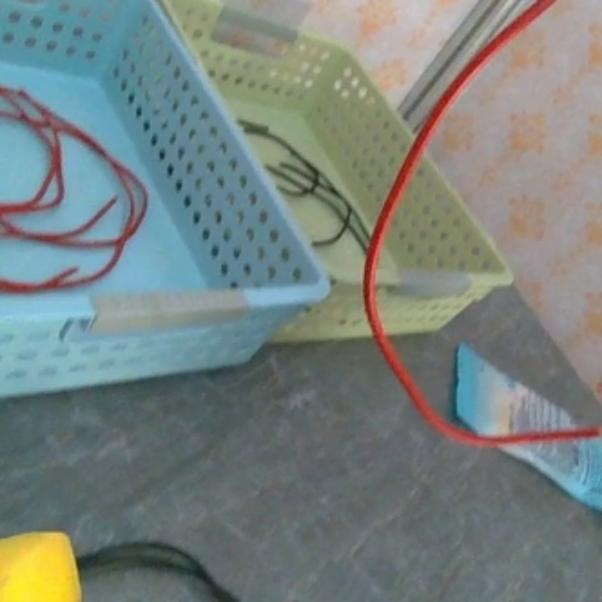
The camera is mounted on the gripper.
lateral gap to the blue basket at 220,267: left: 8.6 cm
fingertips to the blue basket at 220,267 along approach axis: 34.5 cm
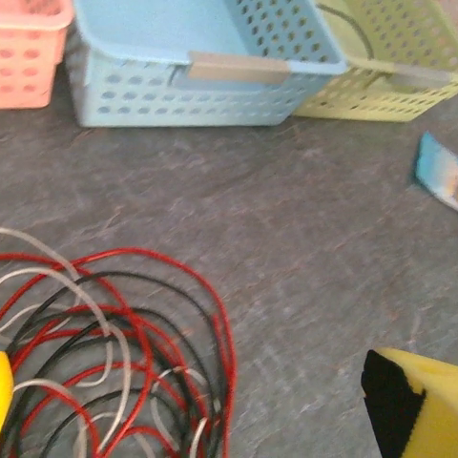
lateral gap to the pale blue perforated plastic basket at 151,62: left: 2.1 cm
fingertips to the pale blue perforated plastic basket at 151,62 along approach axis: 17.8 cm
